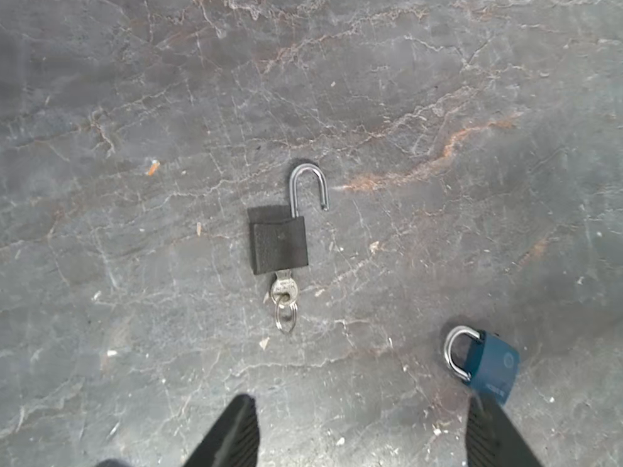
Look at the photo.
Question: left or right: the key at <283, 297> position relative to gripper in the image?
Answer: Left.

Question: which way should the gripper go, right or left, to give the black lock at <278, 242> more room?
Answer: Right.

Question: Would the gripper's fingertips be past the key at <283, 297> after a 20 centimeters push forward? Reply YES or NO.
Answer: YES.

